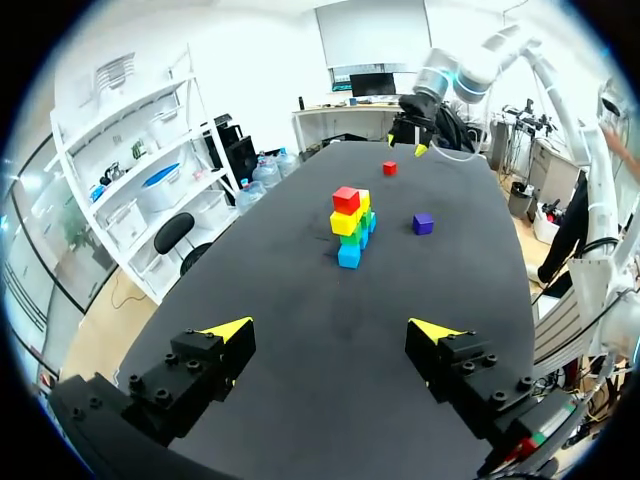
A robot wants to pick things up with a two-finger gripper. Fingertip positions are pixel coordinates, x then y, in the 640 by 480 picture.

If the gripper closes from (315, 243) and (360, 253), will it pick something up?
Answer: No

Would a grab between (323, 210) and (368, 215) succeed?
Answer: Yes

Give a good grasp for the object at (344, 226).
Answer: [[330, 202], [372, 210]]

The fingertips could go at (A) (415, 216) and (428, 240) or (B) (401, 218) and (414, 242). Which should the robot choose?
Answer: A

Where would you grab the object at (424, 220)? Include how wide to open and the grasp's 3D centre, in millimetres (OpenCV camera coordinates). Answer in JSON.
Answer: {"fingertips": [[409, 229], [434, 226]], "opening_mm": 55, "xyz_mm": [184, -34, 390]}

